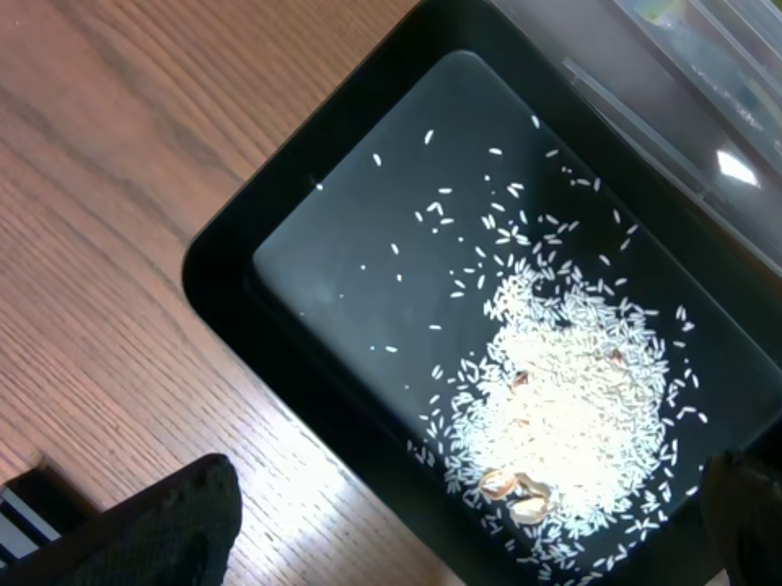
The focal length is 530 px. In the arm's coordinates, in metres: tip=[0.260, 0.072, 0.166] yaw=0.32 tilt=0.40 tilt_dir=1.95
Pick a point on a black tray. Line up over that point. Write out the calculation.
Black tray: at (455, 78)
Where the gripper would land: (474, 340)
Offset right in the image ≈ -0.011 m
Offset up in the image ≈ 0.131 m
Image right, in the arm's axes = (cos(yaw), sin(yaw)) = (cos(0.32), sin(0.32)) = (0.949, 0.315)
Image up, in the arm's axes = (-sin(yaw), cos(yaw)) = (-0.315, 0.949)
Move = offset right × image right + offset up × image up = -0.011 × (0.949, 0.315) + 0.131 × (-0.315, 0.949) = (-0.052, 0.121) m
Target = tip + move = (0.260, 0.072) + (-0.052, 0.121) = (0.208, 0.193) m
Length of the move = √((-0.052)² + 0.121²) = 0.132 m
Lined up before moving (within 0.02 m)? 0.132 ≥ 0.02, so no
